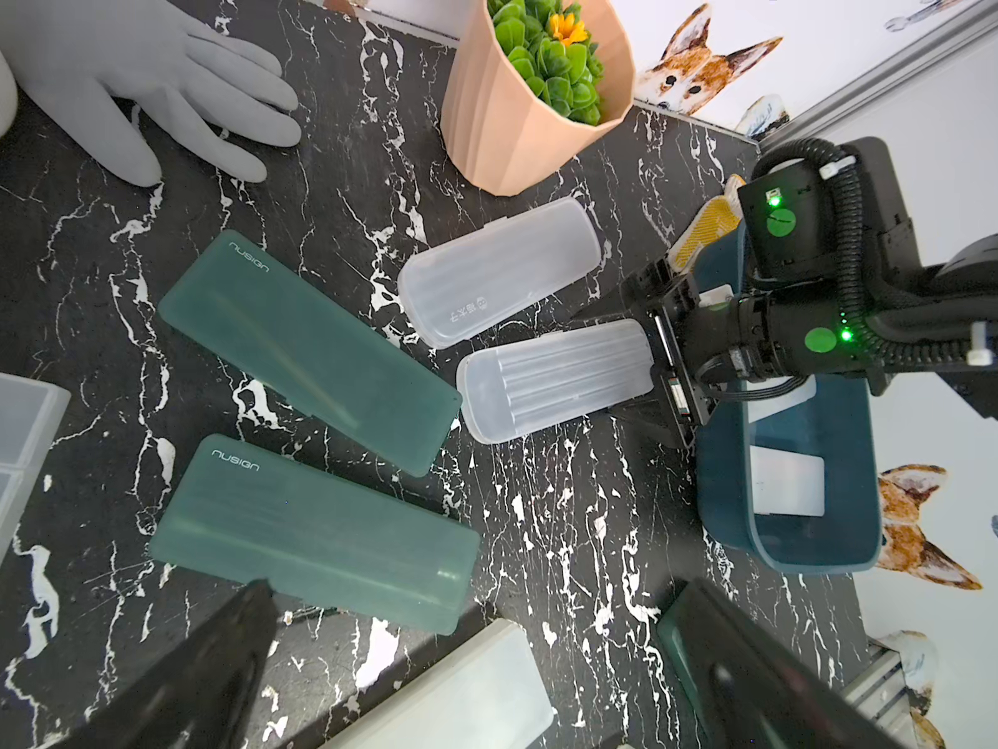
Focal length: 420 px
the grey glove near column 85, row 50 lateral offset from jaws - 9 inches to the left.
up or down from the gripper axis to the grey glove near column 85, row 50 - Up.
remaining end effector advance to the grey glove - 9 inches.
